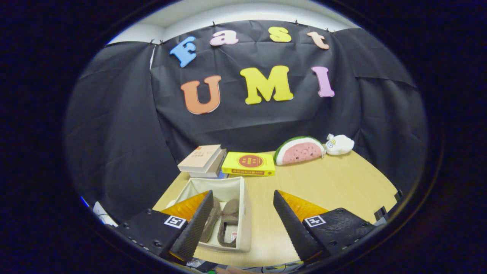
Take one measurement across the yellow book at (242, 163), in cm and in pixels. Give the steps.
Actual size ≈ 26.2 cm
Edge pixels: (223, 162), (274, 165)
Size in the image = √((274 - 223)² + (165 - 162)²) = 51 px
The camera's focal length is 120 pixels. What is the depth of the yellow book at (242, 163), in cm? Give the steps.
Depth = focal length · actual size / size in the image = 120 · 26.2 / 51 = 61.6 cm
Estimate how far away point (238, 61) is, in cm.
76.3
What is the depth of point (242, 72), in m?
0.80
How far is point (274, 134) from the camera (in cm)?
92.3
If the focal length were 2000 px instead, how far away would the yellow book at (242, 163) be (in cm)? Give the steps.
Depth = focal length · actual size / size in the image = 2000 · 26.2 / 51 = 1027.5 cm
